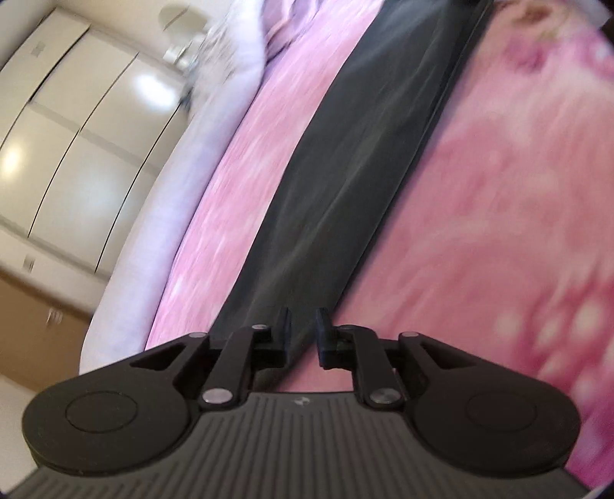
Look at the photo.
Question: Work out which of the spot at (115, 291) and the spot at (515, 203) is closer to the camera.
Options: the spot at (115, 291) | the spot at (515, 203)
Answer: the spot at (515, 203)

Question: distance from camera to the spot at (68, 137)?
Options: 239.4 cm | 144.9 cm
Answer: 144.9 cm

Question: how far apart the spot at (115, 291) and the spot at (317, 70)
Options: 119.3 cm | 75.8 cm
Answer: 75.8 cm

Question: Kindly provide the distance between the spot at (536, 320) and the spot at (515, 203).
Options: 6.8 cm | 4.2 cm | 2.7 cm | 1.7 cm
Answer: 6.8 cm

Question: If I'm looking through this camera, how far away is the spot at (317, 70)?
Options: 52.7 cm | 254.2 cm | 24.0 cm | 115.8 cm
Answer: 52.7 cm

Question: From the viewpoint of this shot, is the spot at (106, 101) under 300 cm away?
Options: Yes | No
Answer: Yes

Question: distance the spot at (68, 137) and the spot at (106, 101)
Options: 3.9 cm | 40.4 cm | 18.6 cm | 8.5 cm
Answer: 40.4 cm

Question: Determine whether the spot at (536, 320) is positioned at a distance of less than 5 cm from the camera.
Options: No | Yes
Answer: No

